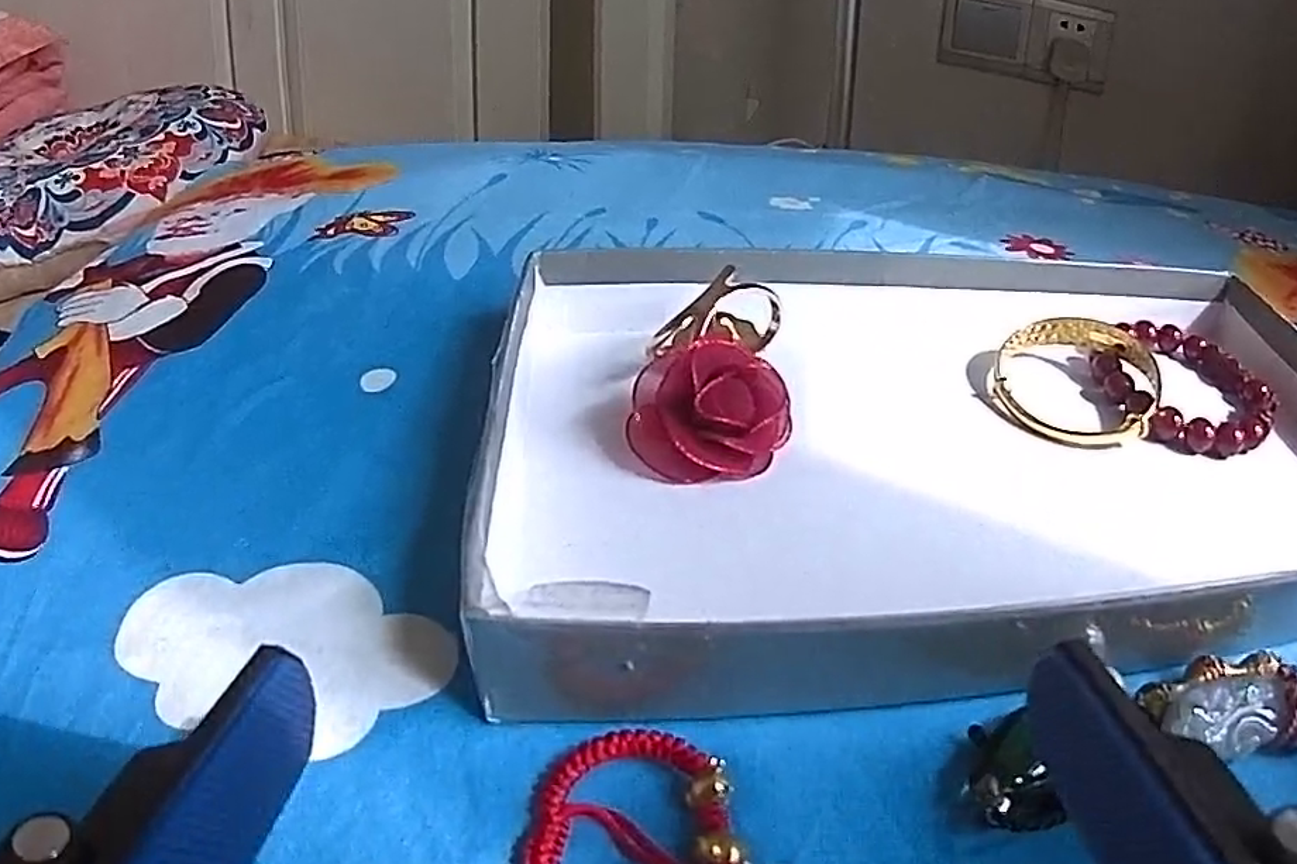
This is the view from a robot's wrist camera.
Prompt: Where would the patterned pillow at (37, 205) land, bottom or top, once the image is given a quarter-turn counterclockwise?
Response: bottom

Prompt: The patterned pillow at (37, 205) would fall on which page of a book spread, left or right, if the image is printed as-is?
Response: left

